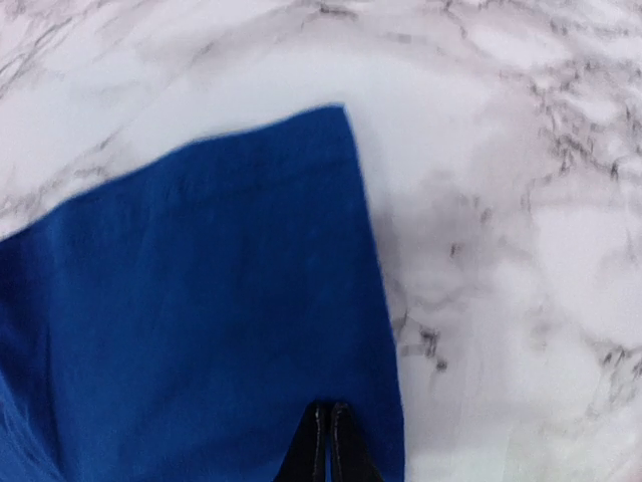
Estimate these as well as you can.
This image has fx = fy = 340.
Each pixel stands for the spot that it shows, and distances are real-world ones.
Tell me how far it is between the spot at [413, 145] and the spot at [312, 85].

Roughly 37 mm.

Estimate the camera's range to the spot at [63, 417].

Roughly 107 mm.

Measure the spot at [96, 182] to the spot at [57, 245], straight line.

Around 32 mm.

